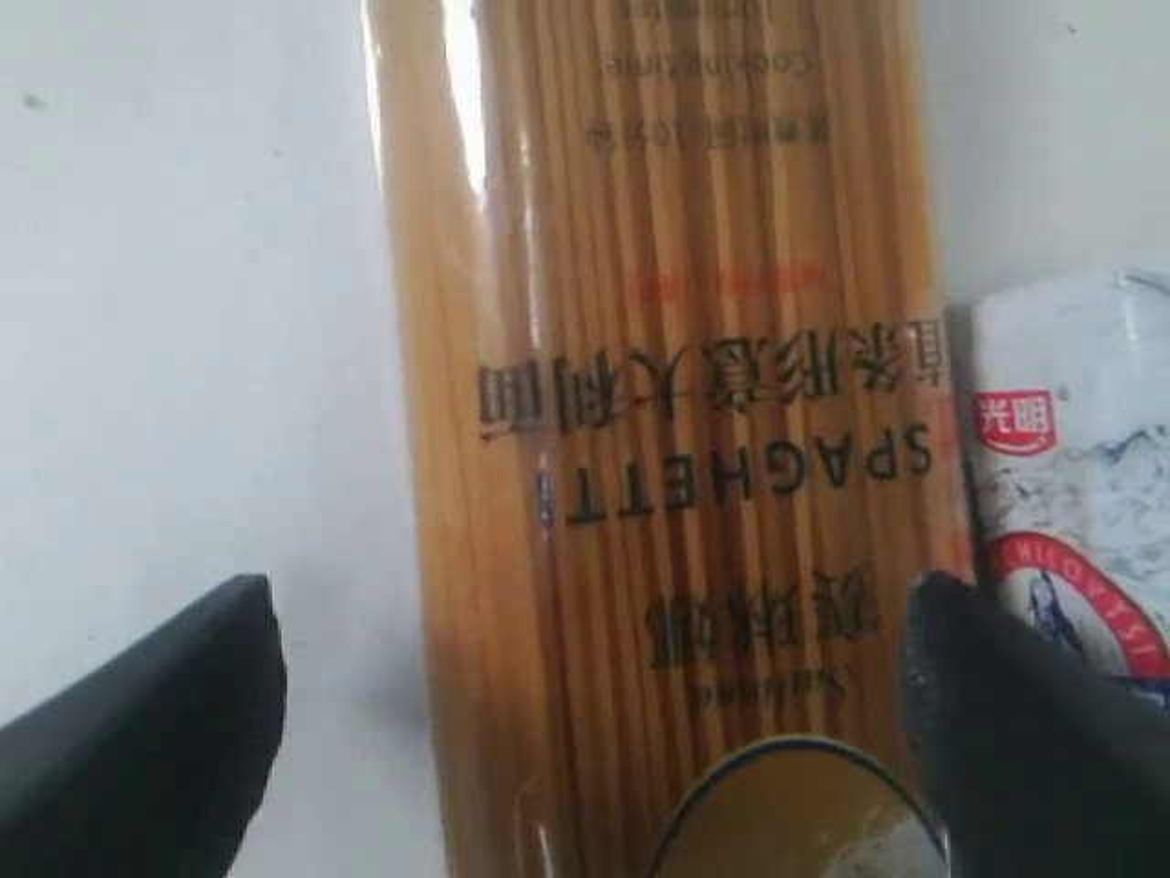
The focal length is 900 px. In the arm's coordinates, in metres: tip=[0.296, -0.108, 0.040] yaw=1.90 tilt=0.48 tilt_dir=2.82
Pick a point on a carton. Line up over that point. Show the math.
Carton: pixel (1079, 476)
Going straight down, the gripper lands at: (587, 631)
Gap right in the picture: about 0.074 m
Gap up in the picture: about 0.020 m
Picture right, in the arm's axes = (cos(yaw), sin(yaw)) = (cos(1.90), sin(1.90)) = (-0.323, 0.946)
Picture up, in the arm's axes = (-sin(yaw), cos(yaw)) = (-0.946, -0.323)
Move = gap right * picture right + gap up * picture up = 0.074 * (-0.323, 0.946) + 0.020 * (-0.946, -0.323) = (-0.043, 0.064) m
New position = tip + move = (0.296, -0.108) + (-0.043, 0.064) = (0.253, -0.044) m
Distance to move = sqrt((-0.043)^2 + 0.064^2) = 0.077 m
Lined up before the move (within 0.02 m)? 0.077 >= 0.02, so no
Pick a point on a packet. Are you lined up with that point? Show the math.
Packet: pixel (695, 366)
Going straight down, the gripper lands at: (587, 631)
Gap right in the picture: about 0.017 m
Gap up in the picture: about 0.037 m
Picture right, in the arm's axes = (cos(yaw), sin(yaw)) = (cos(1.90), sin(1.90)) = (-0.323, 0.946)
Picture up, in the arm's axes = (-sin(yaw), cos(yaw)) = (-0.946, -0.323)
Move = gap right * picture right + gap up * picture up = 0.017 * (-0.323, 0.946) + 0.037 * (-0.946, -0.323) = (-0.040, 0.004) m
New position = tip + move = (0.296, -0.108) + (-0.040, 0.004) = (0.256, -0.104) m
Distance to move = sqrt((-0.040)^2 + 0.004^2) = 0.040 m
Lined up (within 0.02 m)? 0.040 >= 0.02, so no
